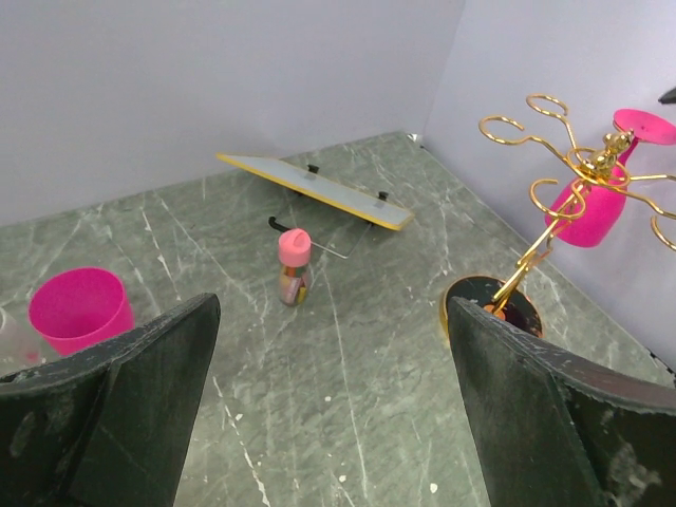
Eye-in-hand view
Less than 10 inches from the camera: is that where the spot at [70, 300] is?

Nope.

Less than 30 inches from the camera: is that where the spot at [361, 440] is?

Yep.

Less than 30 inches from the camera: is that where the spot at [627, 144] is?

Yep.

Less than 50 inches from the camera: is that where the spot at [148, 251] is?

Yep.

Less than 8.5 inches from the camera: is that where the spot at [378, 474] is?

Nope.

